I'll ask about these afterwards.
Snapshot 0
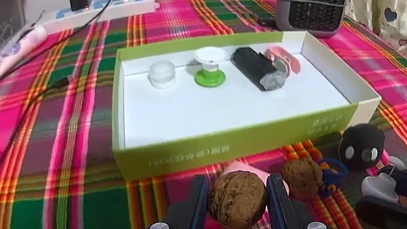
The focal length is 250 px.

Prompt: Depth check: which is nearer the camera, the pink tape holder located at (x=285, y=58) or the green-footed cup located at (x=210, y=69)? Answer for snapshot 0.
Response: The green-footed cup.

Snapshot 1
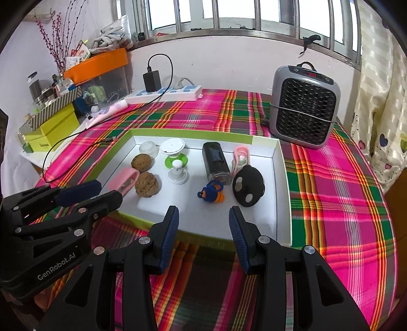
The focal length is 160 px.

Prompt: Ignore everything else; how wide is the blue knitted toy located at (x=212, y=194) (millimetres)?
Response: 24 millimetres.

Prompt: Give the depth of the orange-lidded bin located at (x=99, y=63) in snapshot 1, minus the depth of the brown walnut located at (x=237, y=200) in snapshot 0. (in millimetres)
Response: 243 millimetres.

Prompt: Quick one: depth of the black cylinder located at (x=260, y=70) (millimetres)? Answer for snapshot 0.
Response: 255 millimetres.

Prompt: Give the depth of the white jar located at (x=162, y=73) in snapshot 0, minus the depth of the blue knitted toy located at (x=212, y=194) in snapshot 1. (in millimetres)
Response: 76 millimetres.

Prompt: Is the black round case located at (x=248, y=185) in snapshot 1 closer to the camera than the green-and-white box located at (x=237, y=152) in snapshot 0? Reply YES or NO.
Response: YES.

